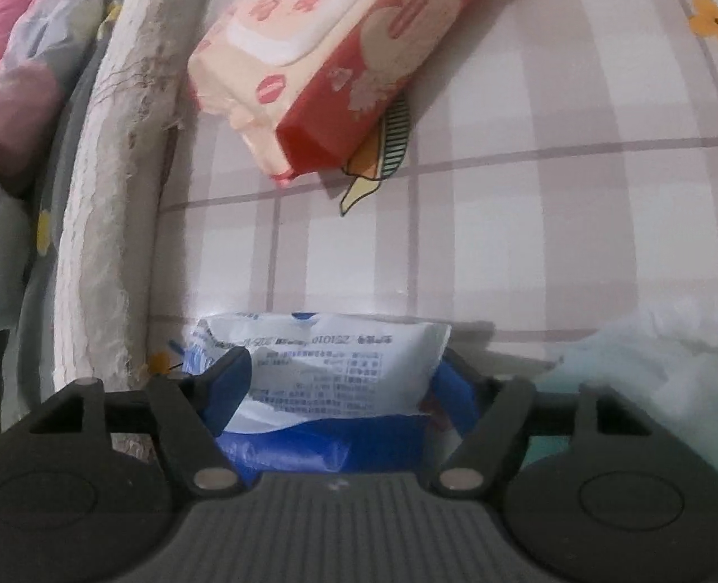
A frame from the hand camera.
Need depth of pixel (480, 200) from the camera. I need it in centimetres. It's about 17 cm away.
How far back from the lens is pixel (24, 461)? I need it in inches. Close to 2 in.
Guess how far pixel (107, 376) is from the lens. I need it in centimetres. 20 cm, roughly.
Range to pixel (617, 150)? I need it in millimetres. 137 mm from the camera.
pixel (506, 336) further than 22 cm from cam no
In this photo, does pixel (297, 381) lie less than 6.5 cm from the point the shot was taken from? no
